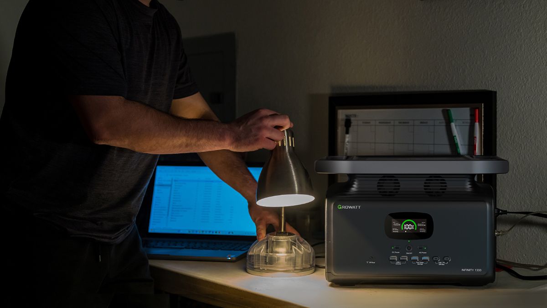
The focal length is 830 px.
Side to side, the width of the laptop is about 32 cm.
Edge to edge, the desk lamp spans 12 cm.
Judging from the image, the desk lamp is about 32 cm long.
Comparing the dry erase marker @ (454, 132) with the portable power station, the object at greater depth is the dry erase marker.
From the image, the width of the portable power station is estimated at 35 cm.
Taking depth into account, the dry erase marker @ (454, 132) and the red marker @ (476, 133) are 5 cm apart.
